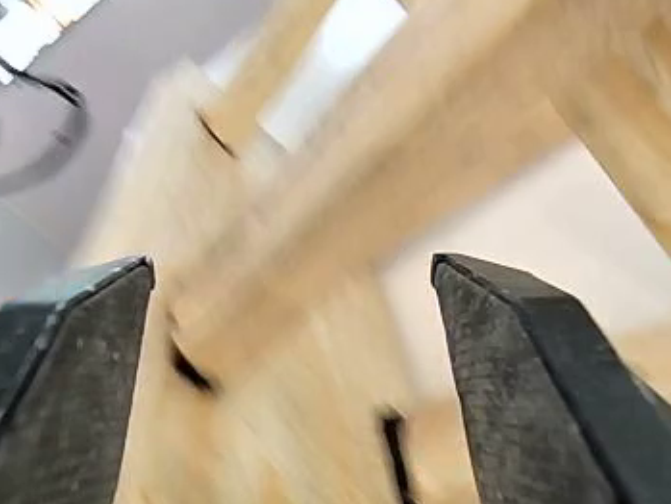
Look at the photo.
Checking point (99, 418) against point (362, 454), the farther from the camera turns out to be point (362, 454).
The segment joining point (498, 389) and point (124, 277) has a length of 5.6 cm.
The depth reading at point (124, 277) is 8.7 cm.
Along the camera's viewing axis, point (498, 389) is 7.8 cm out.
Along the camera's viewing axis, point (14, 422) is 5.5 cm out.
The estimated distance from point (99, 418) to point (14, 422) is 2.2 cm.
